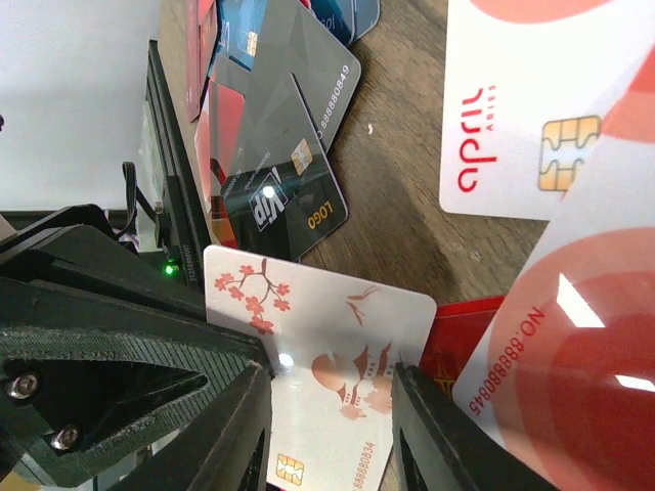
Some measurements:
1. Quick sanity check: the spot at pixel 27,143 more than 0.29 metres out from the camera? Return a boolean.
true
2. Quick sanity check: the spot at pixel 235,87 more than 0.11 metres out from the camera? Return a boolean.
true
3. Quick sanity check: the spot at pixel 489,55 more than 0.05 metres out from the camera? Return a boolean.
true
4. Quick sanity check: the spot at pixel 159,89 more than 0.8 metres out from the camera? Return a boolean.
false
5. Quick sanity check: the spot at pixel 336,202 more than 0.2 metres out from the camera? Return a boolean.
false
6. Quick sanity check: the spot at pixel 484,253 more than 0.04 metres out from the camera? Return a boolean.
true
